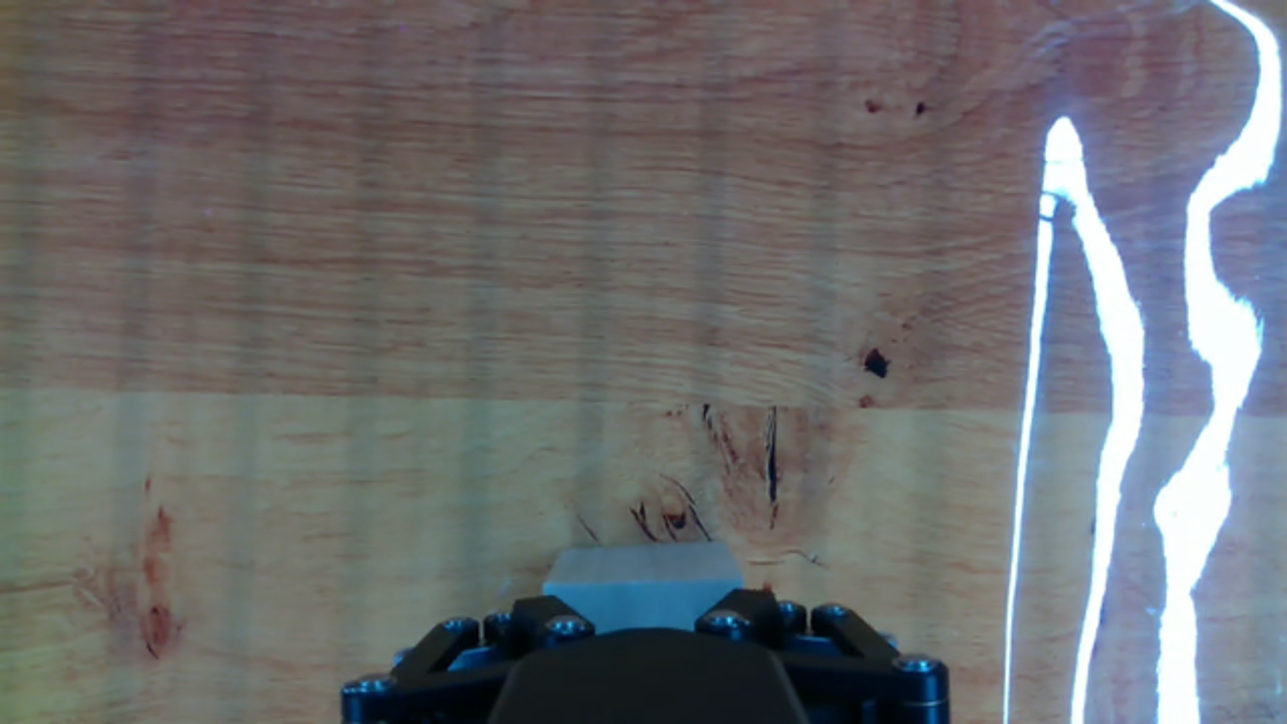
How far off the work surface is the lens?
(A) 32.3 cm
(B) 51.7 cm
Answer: (A) 32.3 cm
